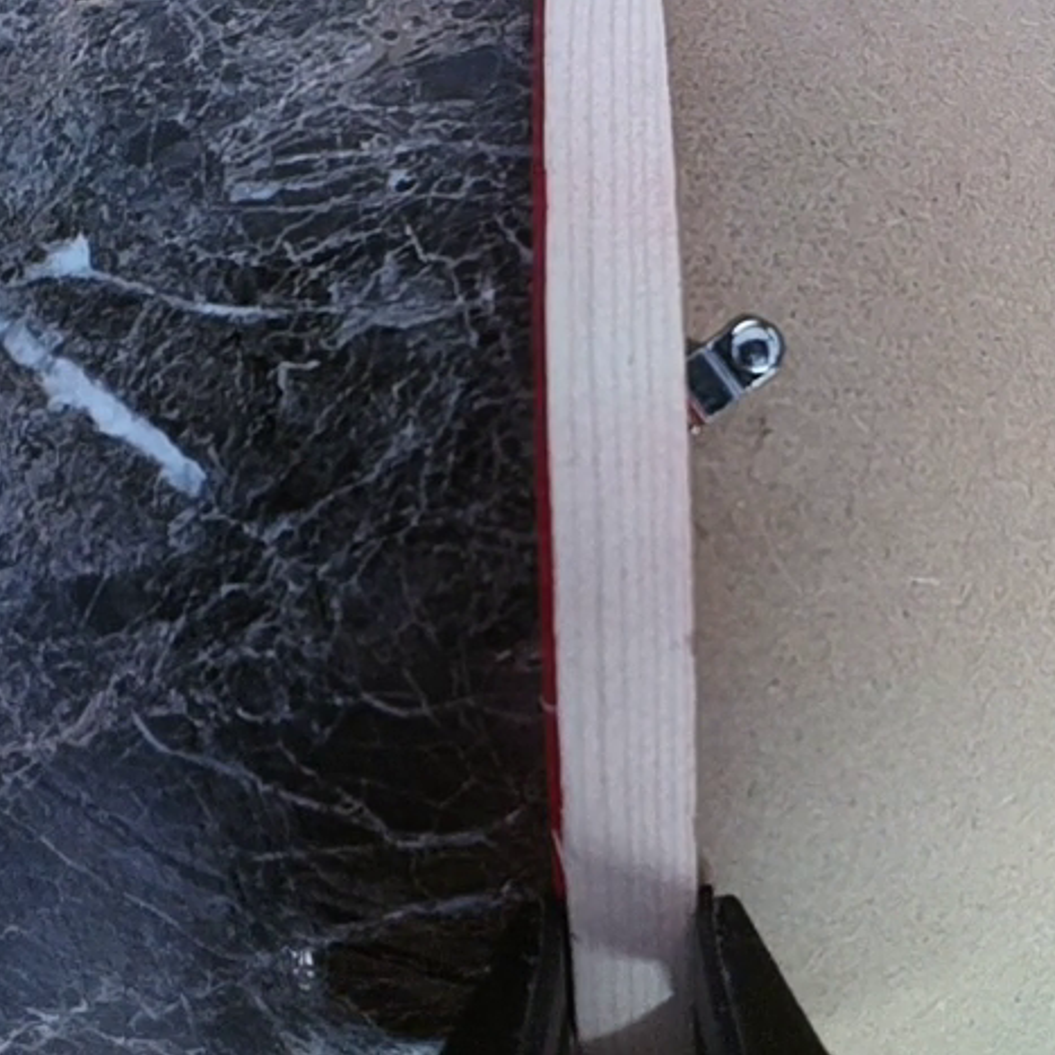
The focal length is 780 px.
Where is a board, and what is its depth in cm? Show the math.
Position in the image: (611, 292)
Edge pixels: (542, 517), (689, 512)
Size in pixels = sqrt((689 - 542)**2 + (517 - 512)**2) = 147 px
Real size ~ 1.7 cm
Depth = focal length * real size / size in pixels = 780 * 1.7 / 147 = 9.0 cm
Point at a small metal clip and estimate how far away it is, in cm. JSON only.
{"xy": [730, 364], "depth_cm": 10.0}
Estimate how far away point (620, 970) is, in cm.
8.7
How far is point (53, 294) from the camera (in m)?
0.089
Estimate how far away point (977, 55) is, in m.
0.107
